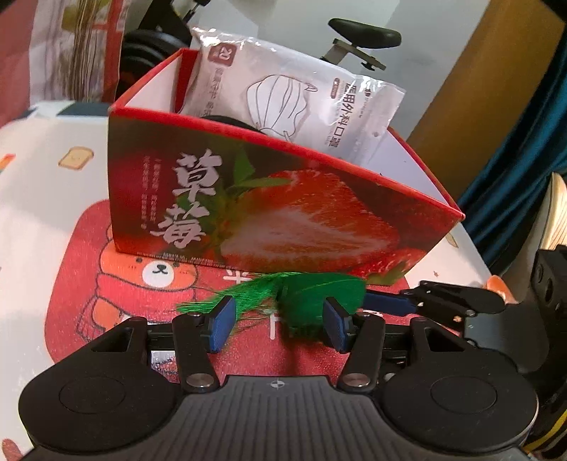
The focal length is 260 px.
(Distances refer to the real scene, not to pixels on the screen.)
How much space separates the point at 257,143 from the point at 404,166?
0.764ft

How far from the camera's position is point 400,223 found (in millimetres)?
208

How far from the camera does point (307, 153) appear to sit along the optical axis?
0.150m

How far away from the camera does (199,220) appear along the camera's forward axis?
178 millimetres

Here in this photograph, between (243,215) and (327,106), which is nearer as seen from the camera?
(243,215)

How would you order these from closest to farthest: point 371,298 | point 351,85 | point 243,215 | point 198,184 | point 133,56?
point 198,184 → point 243,215 → point 371,298 → point 351,85 → point 133,56

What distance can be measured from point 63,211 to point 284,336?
0.784ft

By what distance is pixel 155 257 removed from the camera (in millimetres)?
205

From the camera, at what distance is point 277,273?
0.772ft

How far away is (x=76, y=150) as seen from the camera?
9.75 inches

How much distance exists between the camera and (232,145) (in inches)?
5.48

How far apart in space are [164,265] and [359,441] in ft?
0.661

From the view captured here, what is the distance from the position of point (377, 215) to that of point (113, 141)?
0.191m

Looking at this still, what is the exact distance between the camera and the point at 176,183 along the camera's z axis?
6.00 inches

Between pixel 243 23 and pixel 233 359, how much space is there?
3.375 ft

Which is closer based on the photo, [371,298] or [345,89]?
[371,298]

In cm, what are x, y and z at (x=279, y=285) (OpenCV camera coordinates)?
(0.1, 3.9, 22.4)

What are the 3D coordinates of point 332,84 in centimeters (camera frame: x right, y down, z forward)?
(7.1, -20.0, 29.6)

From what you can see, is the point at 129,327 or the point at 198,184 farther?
the point at 198,184

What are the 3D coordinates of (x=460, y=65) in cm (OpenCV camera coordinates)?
(49.7, -47.6, 47.3)

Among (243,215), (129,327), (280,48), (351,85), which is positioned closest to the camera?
(129,327)

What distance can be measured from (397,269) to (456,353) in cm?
22.0

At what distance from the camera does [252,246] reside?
206mm
